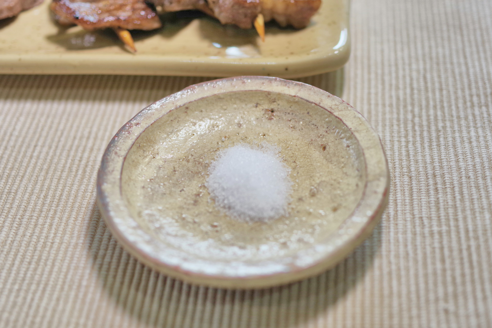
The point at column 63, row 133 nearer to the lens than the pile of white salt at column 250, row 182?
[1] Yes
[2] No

[2]

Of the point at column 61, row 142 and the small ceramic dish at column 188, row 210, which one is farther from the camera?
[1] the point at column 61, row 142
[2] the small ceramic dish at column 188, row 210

[1]

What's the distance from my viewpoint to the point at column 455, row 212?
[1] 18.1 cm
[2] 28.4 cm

[1]

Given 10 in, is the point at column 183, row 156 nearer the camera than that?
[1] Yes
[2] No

[1]

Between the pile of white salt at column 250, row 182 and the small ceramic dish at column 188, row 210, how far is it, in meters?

0.022 m

